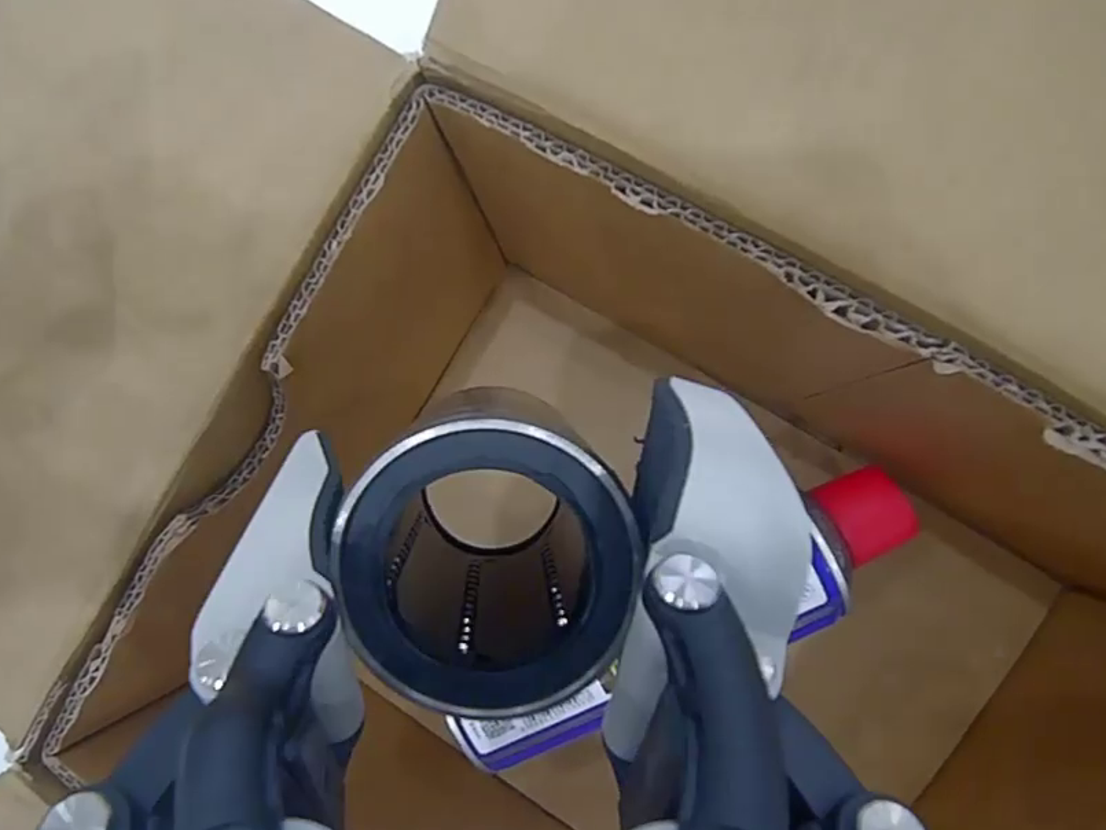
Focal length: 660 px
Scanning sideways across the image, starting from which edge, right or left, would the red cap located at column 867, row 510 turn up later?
left

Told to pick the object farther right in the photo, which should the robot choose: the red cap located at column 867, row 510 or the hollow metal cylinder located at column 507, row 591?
the red cap

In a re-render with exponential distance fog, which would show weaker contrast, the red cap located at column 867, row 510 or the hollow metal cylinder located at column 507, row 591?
the red cap

